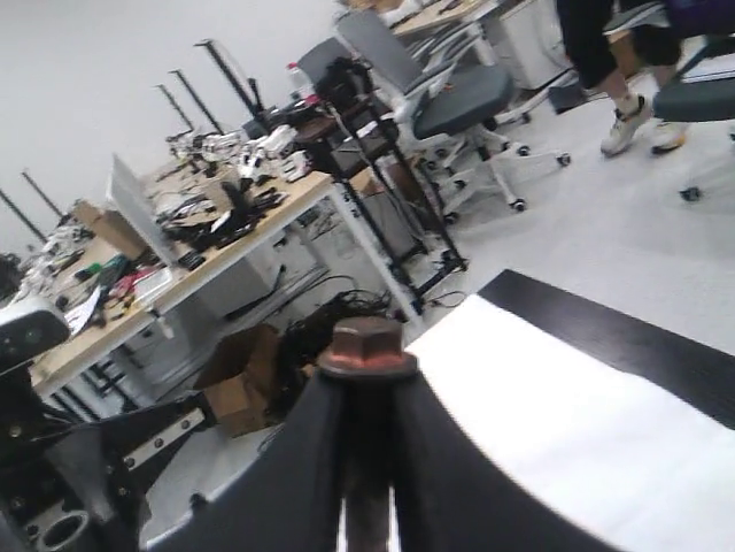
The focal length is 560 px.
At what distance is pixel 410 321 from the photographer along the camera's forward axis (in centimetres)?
206.4

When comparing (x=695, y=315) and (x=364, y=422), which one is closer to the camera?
(x=364, y=422)

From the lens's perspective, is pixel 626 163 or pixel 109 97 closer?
pixel 626 163

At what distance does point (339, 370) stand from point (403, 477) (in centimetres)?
2.2

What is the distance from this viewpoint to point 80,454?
0.259 meters

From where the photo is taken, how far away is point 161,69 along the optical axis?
3843mm

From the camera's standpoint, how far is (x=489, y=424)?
65.1 centimetres

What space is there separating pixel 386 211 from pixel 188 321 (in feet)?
5.193

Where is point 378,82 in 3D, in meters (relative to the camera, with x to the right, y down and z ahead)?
(0.040, -0.707, 2.389)

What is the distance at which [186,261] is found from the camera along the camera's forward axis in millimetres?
1811

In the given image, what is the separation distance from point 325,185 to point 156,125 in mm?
2564

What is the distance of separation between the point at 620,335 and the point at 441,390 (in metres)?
0.230

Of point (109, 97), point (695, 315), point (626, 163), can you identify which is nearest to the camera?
point (695, 315)

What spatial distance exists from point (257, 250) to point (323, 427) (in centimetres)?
305.5

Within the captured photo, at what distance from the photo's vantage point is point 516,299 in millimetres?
820

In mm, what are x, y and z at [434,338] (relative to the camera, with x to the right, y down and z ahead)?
(98, 133, 839)

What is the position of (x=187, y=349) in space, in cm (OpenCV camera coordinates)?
(-98.9, 54.4, 308.1)

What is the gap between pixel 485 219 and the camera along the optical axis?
8.435 feet

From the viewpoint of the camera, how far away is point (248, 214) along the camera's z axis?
1862mm

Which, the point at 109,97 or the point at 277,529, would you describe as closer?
the point at 277,529

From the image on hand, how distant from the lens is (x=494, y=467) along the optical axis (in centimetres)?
8.0

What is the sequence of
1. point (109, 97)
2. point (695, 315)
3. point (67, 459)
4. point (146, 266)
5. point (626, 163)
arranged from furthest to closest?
point (109, 97)
point (626, 163)
point (146, 266)
point (695, 315)
point (67, 459)

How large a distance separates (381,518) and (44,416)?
0.229 meters
